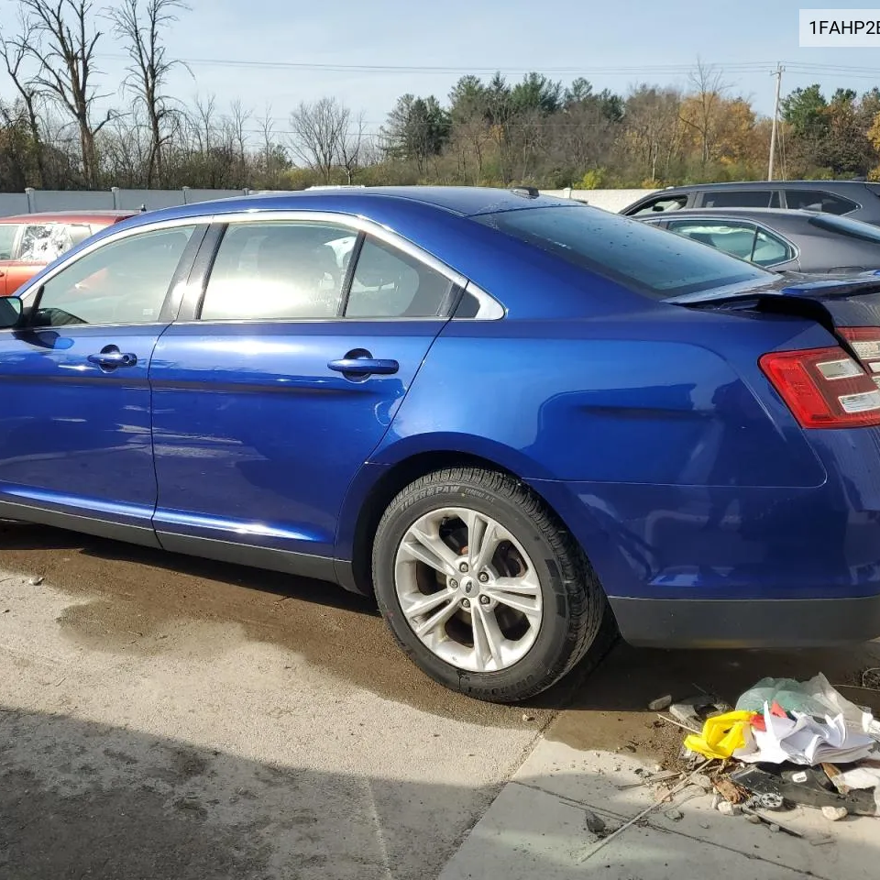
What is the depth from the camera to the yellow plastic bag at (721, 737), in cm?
288.3
